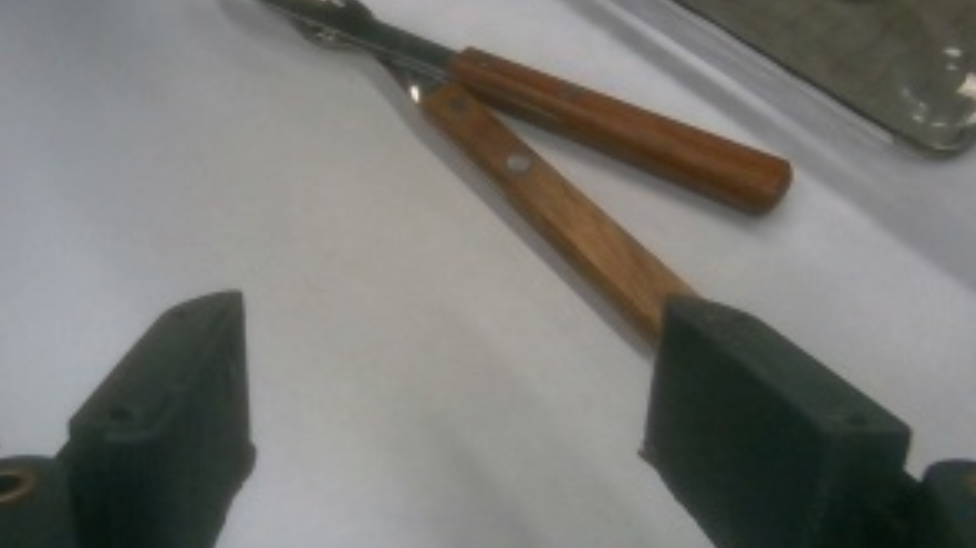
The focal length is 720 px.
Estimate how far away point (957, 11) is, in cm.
15.8
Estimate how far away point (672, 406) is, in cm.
9.6
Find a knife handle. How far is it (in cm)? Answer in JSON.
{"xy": [728, 171], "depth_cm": 18.2}
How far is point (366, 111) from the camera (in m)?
0.227
